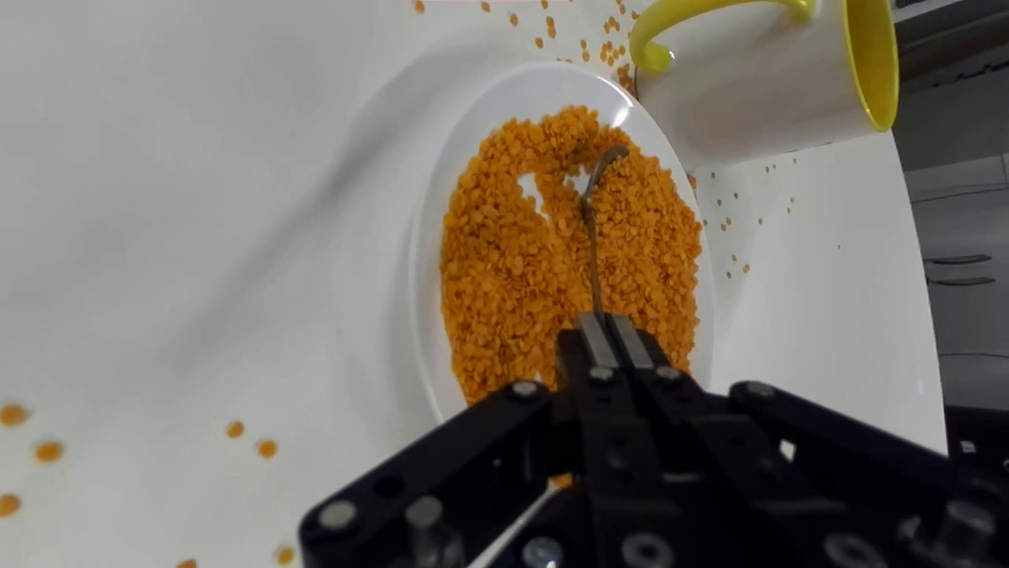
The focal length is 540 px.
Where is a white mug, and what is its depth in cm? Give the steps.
Pixel: (768, 89)
Edges: (636, 84), (898, 84)
Size in pixels = 898 − 636 = 262 px
True size ≈ 12.3 cm
Depth = focal length × true size / size in pixels = 540 × 12.3 / 262 = 25.4 cm
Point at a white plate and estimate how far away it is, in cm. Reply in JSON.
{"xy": [538, 87], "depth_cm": 21.1}
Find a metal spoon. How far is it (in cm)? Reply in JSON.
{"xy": [618, 151], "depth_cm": 24.0}
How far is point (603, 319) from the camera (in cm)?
16.2
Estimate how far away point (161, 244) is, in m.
0.133
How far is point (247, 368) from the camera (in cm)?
14.4
